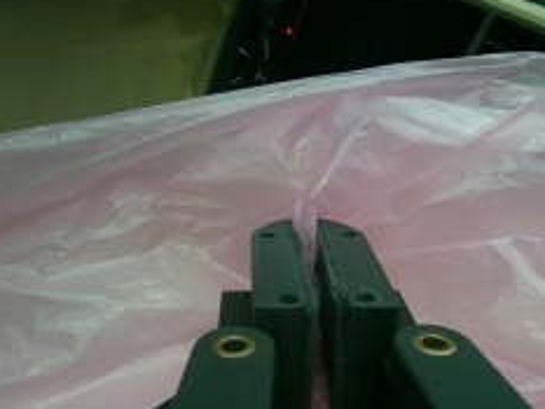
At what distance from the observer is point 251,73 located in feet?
6.404

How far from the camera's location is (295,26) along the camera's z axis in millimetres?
2030

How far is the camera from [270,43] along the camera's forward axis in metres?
1.995

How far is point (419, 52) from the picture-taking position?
1798 mm

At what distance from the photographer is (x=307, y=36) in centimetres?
197.7

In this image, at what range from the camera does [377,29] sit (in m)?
1.633

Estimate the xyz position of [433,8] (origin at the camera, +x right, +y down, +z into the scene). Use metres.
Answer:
(0.527, -0.640, 1.694)

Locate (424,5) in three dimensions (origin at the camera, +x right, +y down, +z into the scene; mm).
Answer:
(483, -631, 1649)

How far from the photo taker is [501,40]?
1743 millimetres

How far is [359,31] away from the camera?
1715mm

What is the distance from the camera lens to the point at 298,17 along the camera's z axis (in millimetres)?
2017
